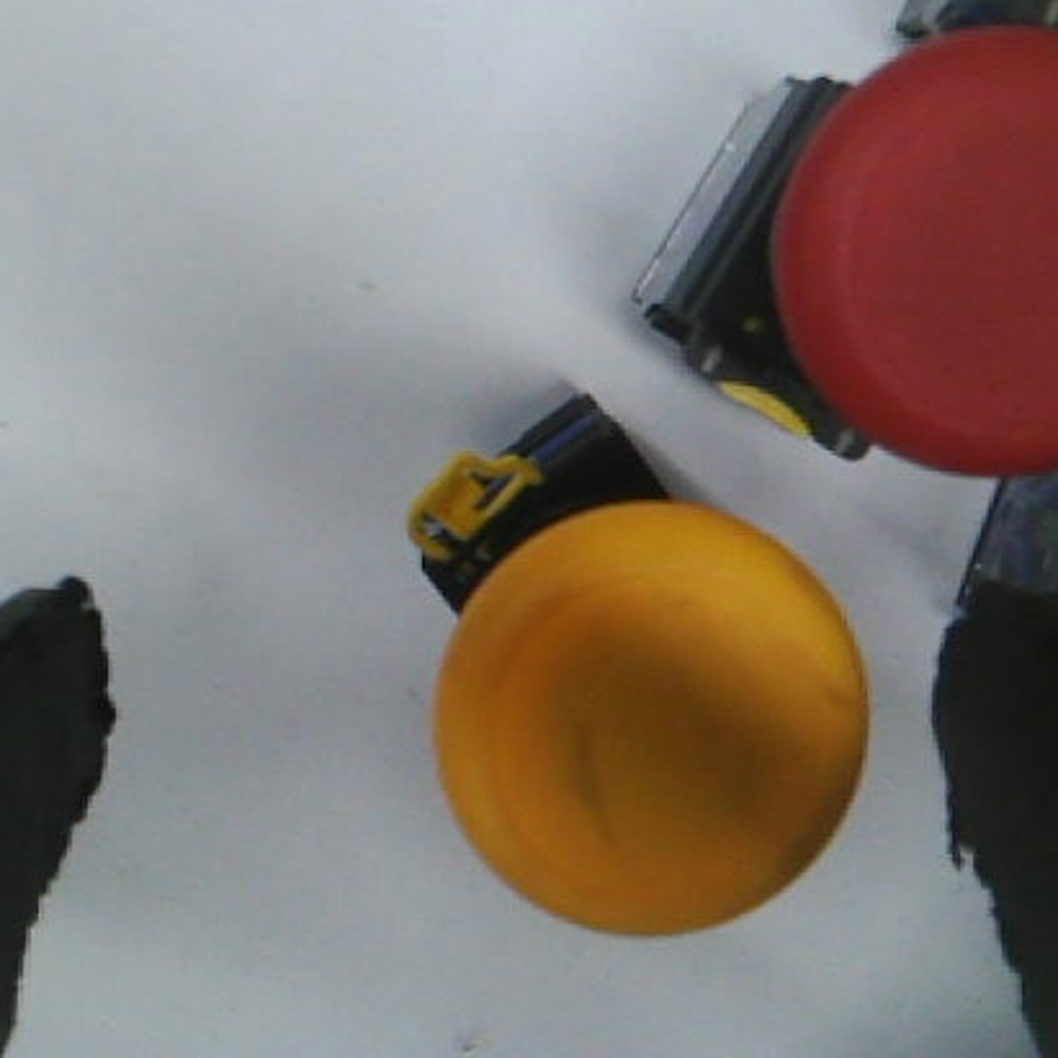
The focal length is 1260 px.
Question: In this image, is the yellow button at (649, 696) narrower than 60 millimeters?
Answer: yes

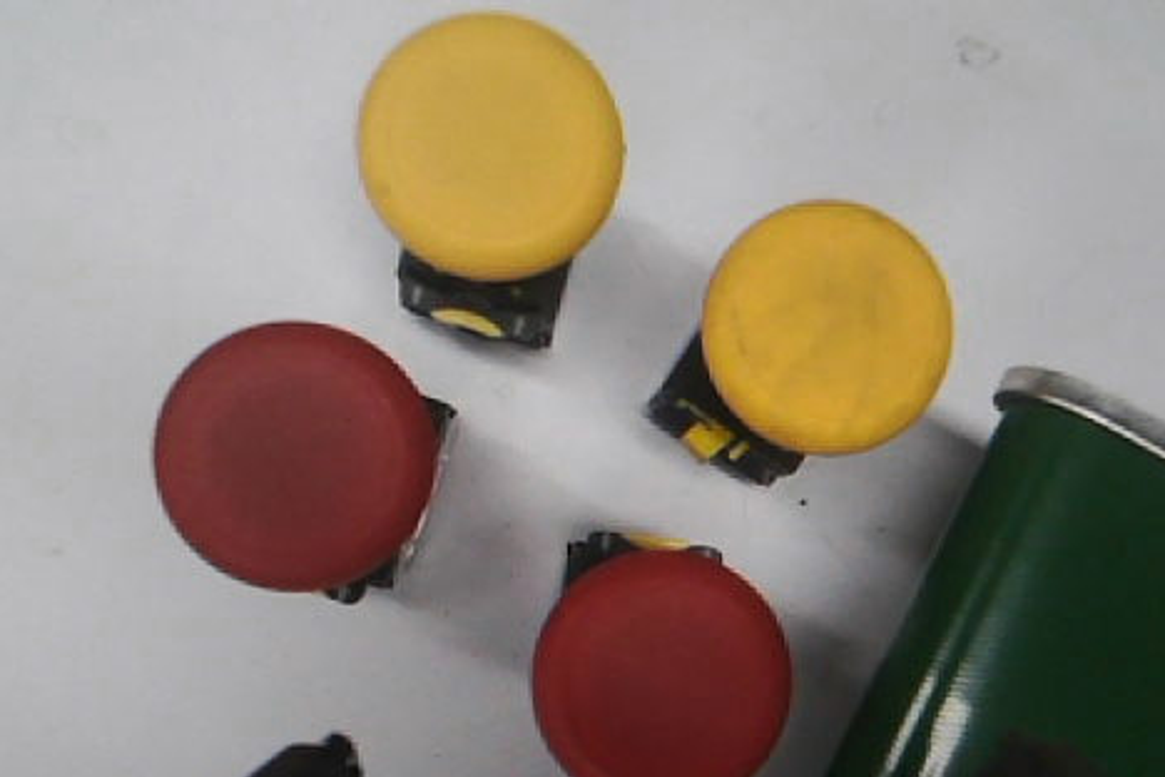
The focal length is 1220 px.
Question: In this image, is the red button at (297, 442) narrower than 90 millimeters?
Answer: yes

